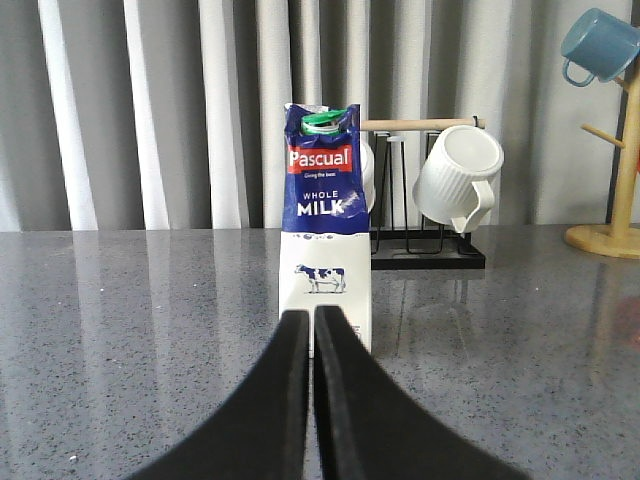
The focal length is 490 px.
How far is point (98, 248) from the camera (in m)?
0.696
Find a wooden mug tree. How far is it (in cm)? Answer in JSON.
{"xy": [622, 191], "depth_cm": 66.0}
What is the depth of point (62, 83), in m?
0.718
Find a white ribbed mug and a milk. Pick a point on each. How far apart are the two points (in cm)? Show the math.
White ribbed mug: at (459, 177), depth ≈ 53.5 cm
Milk: at (322, 228), depth ≈ 36.0 cm
Offset across the image ≈ 15.9 cm
Depth offset = 53.5 − 36.0 = 17.5 cm
Straight-line distance = √(offset across the image² + depth offset²) = √(15.9² + 17.5²) = 23.6 cm
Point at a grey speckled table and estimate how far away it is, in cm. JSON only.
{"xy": [131, 331], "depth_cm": 45.3}
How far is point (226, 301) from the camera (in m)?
0.512
